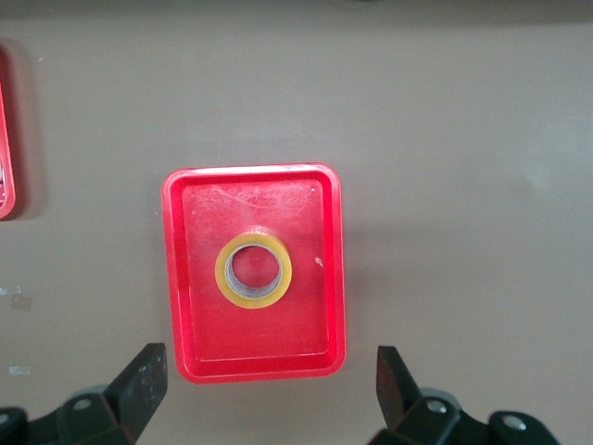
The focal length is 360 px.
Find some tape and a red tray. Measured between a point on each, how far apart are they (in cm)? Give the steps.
Tape: pixel (247, 297), depth: about 53.1 cm
Red tray: pixel (232, 338), depth: about 58.2 cm
Difference in the image plane: about 8.5 cm
Depth difference = 58.2 - 53.1 = 5.1 cm
Straight-line distance = sqrt(difference in the image plane^2 + depth difference^2) = sqrt(8.5^2 + 5.1^2) = 9.9 cm
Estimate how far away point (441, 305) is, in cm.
59.1
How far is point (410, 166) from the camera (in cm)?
56.7
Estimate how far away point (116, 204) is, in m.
0.554
